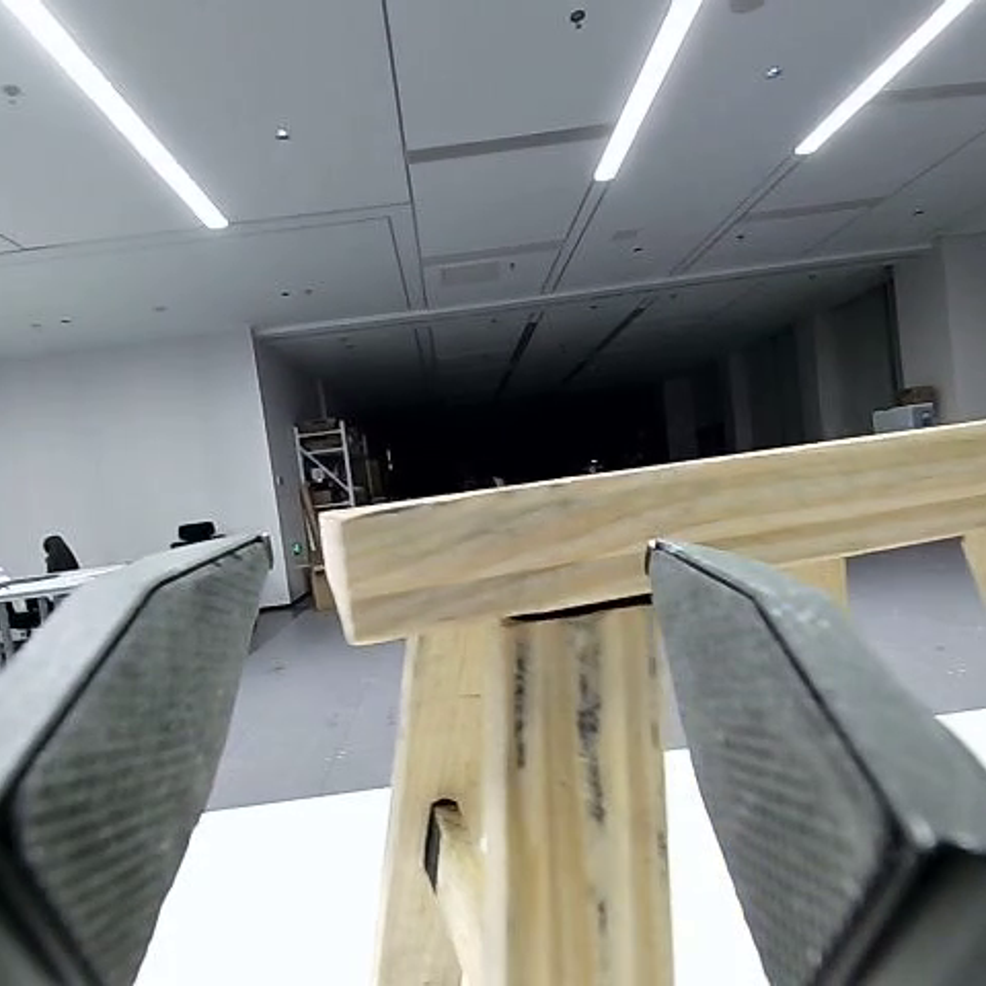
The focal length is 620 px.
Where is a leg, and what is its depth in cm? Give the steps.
Pixel: (576, 750)
Endpoints: (485, 795), (662, 795)
Apparent size = 662 - 485 = 177 px
True size ≈ 3.8 cm
Depth = focal length * true size / apparent size = 620 * 3.8 / 177 = 13.3 cm
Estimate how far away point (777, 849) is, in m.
0.063
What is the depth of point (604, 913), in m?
0.130
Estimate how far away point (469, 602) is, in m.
0.127
